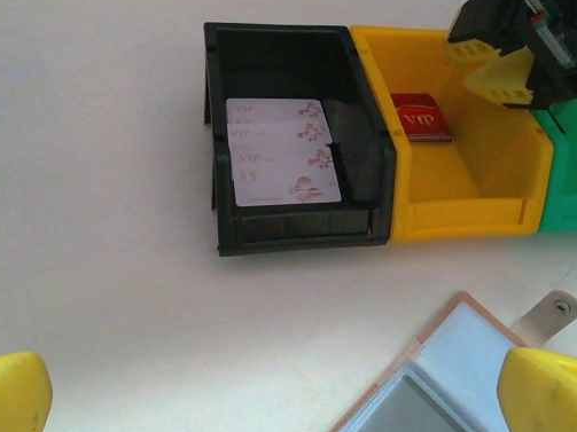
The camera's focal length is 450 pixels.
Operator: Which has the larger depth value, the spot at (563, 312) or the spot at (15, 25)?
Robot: The spot at (15, 25)
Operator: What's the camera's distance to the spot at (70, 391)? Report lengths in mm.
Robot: 261 millimetres
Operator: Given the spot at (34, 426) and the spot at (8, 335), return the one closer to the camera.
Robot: The spot at (34, 426)
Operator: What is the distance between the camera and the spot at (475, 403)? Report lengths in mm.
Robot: 288 millimetres
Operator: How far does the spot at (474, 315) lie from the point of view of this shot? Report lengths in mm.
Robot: 321 millimetres
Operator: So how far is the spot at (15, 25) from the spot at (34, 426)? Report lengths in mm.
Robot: 468 millimetres
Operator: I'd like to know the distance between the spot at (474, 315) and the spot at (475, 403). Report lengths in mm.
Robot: 60 millimetres
